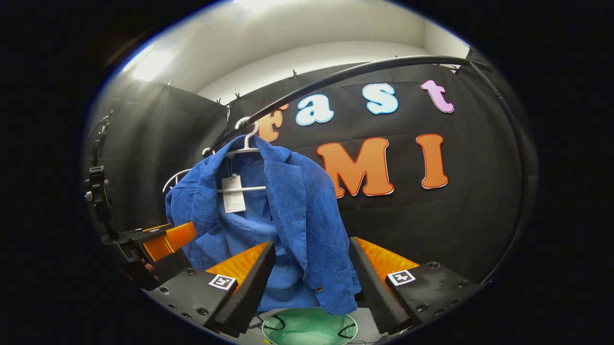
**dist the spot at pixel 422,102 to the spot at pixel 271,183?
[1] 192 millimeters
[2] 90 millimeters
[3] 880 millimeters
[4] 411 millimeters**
3

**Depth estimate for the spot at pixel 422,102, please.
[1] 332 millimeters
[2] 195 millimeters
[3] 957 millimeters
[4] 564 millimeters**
4

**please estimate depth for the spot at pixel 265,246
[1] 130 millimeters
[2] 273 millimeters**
1

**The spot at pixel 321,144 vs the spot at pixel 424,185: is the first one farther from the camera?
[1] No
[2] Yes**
2

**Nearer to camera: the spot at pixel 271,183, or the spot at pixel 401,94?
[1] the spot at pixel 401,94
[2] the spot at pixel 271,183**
2

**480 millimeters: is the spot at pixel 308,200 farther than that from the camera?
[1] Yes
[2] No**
2

